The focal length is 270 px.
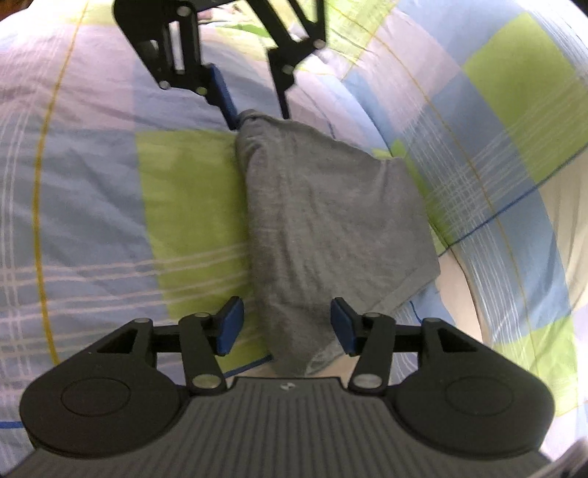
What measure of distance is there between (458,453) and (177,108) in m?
0.257

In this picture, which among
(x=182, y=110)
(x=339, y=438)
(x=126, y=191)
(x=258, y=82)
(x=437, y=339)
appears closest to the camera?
(x=339, y=438)

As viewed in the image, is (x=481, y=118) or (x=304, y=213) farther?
(x=481, y=118)

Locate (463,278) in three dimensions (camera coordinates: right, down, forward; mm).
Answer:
(225, 45, 312)

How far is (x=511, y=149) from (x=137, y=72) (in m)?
0.409

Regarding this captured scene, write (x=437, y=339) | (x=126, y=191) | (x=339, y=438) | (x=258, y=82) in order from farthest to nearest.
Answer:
(x=258, y=82), (x=126, y=191), (x=437, y=339), (x=339, y=438)

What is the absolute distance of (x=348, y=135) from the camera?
1.076 feet

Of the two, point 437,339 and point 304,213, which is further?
point 304,213

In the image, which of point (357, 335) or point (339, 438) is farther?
point (357, 335)

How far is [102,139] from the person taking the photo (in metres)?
0.143

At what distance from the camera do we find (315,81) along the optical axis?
14.97 inches

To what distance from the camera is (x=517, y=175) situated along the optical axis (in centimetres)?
23.7

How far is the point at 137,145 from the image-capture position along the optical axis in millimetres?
159

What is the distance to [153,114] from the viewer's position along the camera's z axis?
6.96 inches

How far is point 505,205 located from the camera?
257 mm

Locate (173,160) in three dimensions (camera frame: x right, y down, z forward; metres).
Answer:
(-0.084, -0.059, 0.171)

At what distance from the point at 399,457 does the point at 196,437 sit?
0.123 feet

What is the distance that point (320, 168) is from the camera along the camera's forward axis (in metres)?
0.209

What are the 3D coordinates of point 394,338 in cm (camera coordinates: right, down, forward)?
(3.1, 2.9, 7.8)

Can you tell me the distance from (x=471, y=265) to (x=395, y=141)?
8.20 inches

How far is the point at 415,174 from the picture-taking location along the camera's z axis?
350 mm

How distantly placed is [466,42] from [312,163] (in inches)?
11.56

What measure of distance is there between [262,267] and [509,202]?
30.1 cm
